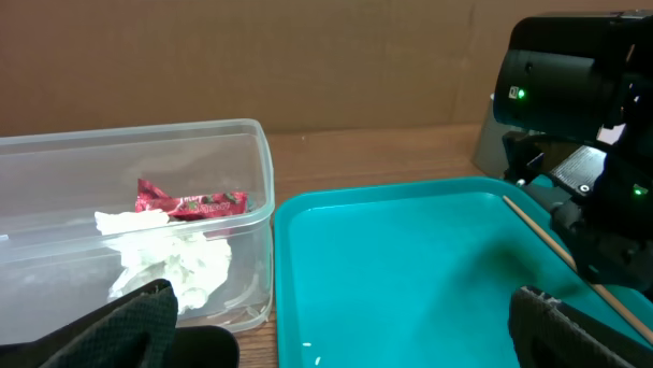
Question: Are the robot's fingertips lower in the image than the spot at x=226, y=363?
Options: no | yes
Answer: no

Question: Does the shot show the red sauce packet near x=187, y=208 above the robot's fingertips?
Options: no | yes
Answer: yes

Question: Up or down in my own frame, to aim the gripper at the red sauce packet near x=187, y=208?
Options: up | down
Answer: down

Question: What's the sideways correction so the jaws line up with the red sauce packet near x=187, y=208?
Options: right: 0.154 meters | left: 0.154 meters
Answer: left: 0.154 meters

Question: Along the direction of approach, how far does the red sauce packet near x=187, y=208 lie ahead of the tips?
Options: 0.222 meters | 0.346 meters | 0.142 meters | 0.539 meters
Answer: 0.222 meters

